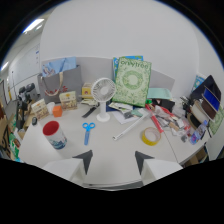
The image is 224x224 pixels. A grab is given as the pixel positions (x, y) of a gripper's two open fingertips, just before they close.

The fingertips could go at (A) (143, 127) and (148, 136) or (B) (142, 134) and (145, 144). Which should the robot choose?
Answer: A

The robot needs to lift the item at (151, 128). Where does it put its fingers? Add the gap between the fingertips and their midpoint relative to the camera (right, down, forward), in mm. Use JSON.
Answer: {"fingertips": [[141, 131], [147, 135]], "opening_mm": 34, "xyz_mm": [147, 96, 374]}

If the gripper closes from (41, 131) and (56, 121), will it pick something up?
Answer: No

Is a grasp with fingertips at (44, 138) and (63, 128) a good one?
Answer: Yes

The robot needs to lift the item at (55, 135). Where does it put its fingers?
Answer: [[44, 138], [61, 126]]

